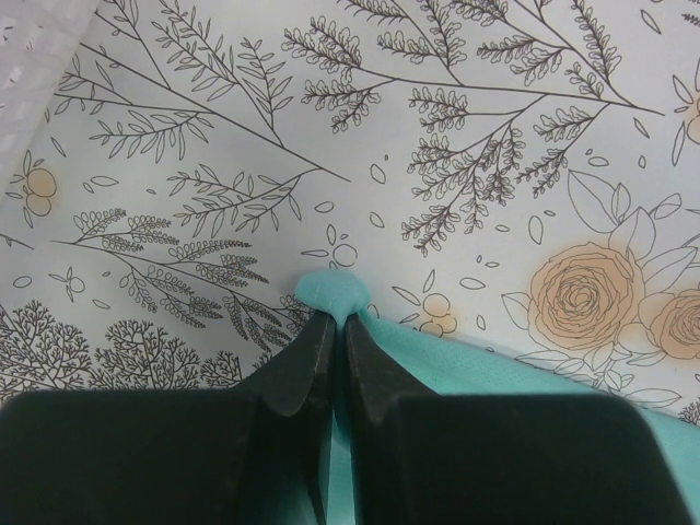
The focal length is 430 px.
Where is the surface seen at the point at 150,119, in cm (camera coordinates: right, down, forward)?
(-6.2, -4.8, 13.9)

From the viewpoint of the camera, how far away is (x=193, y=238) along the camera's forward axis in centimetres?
14.8

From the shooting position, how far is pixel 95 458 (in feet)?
0.098

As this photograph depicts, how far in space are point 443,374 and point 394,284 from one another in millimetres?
38

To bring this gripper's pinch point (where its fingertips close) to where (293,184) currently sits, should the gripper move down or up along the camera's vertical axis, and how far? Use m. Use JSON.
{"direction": "up", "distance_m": 0.045}

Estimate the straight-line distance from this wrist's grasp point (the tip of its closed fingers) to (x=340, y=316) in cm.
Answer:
1.5

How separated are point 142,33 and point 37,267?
0.291ft

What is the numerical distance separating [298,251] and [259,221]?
0.016 metres

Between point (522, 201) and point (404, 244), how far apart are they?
41 millimetres

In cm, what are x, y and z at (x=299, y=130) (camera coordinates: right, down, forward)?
(-1.4, -4.4, 13.8)

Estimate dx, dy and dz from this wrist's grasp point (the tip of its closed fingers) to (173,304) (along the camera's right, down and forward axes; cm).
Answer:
(-5.9, -0.4, 0.4)

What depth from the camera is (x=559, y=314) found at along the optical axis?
15.0 centimetres

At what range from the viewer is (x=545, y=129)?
136 mm

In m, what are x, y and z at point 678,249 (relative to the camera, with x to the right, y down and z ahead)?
(0.114, -0.006, 0.144)

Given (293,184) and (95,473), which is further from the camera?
(293,184)

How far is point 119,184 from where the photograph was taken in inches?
5.66

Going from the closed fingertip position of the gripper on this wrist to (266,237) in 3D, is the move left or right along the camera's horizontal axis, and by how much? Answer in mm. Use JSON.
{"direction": "left", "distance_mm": 24}

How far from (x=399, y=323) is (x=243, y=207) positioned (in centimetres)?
6.7

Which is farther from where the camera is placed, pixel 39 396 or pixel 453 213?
pixel 453 213

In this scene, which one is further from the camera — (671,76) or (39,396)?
(671,76)

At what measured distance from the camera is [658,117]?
0.134 metres

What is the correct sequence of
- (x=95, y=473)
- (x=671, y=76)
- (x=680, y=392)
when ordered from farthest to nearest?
(x=680, y=392) > (x=671, y=76) > (x=95, y=473)

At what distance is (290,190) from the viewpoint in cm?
14.3

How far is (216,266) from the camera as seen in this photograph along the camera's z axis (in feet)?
0.491

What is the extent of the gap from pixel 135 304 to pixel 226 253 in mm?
40

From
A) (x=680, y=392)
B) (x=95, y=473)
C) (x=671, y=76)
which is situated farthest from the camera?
(x=680, y=392)

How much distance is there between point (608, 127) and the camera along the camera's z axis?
0.135 m
